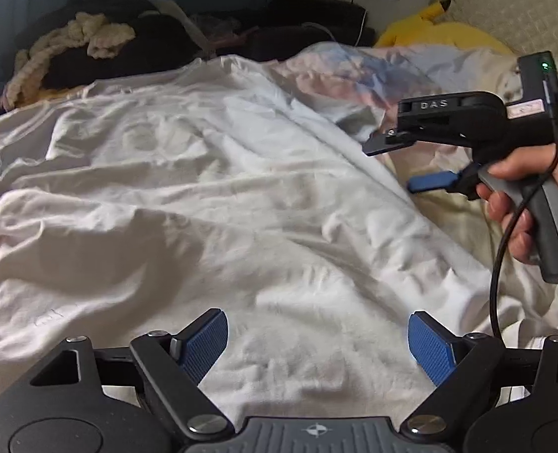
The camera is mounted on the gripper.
Query: Please report the distance between the lens and the point at (119, 373). I need it in m. Tell me briefly.
Result: 0.090 m, roughly.
Query: Say the depth of the yellow plush toy. I need it in m. Tell me briefly. Don't guess: give "missing" if it isn't shown.
Result: Around 0.876 m.
Query: please estimate depth for the point at (12, 241)
I need it in m. Tell me briefly.
Result: Around 0.219 m.
